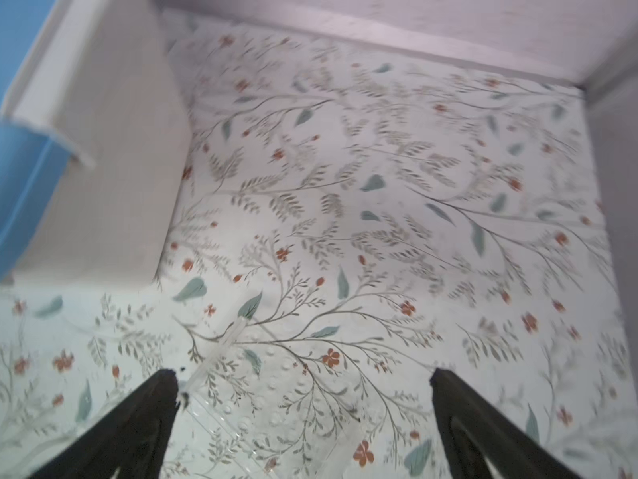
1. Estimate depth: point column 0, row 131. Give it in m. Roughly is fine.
0.10 m.
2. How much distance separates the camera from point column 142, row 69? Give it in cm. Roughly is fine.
19 cm.
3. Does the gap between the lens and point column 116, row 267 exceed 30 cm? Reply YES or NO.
NO.
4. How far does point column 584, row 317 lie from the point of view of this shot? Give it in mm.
296 mm.
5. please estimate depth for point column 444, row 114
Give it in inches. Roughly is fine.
14 in.
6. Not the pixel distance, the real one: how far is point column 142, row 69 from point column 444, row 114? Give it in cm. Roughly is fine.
34 cm.
